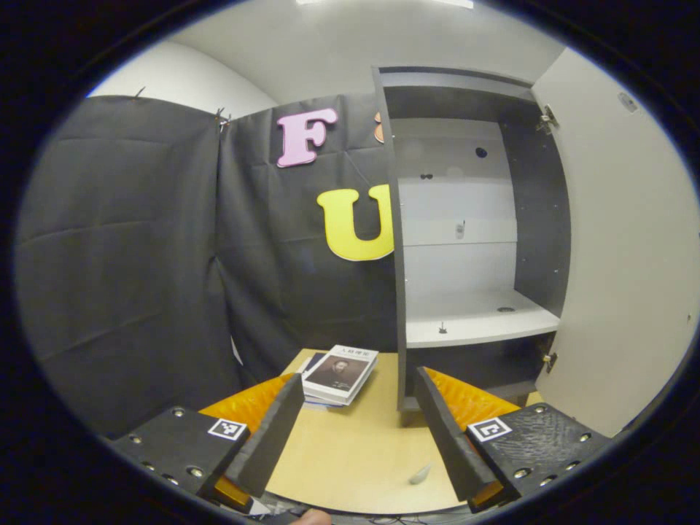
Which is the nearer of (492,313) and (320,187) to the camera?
(492,313)

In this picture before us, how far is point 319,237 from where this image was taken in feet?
2.890

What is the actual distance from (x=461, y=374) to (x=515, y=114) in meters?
0.798

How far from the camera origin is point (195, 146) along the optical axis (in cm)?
80.3

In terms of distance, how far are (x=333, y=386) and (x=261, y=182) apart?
91.6cm

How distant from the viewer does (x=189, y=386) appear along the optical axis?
0.702 meters

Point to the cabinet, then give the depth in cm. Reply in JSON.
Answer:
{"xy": [462, 240], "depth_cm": 60.6}

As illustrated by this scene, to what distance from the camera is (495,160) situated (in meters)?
0.533

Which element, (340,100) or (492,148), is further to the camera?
(340,100)

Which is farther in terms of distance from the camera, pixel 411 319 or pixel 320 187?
pixel 320 187

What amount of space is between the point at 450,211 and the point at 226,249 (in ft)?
2.946

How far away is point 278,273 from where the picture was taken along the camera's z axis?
0.948m

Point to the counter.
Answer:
(360, 466)

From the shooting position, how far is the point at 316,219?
0.874 meters

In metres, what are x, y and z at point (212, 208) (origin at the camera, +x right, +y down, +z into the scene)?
(-0.620, -0.274, 0.897)

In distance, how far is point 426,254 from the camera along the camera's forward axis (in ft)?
2.102

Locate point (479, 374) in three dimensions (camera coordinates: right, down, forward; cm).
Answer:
(32.5, 32.2, 46.2)

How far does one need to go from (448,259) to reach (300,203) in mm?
601

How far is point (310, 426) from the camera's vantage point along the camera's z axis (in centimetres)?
50.9
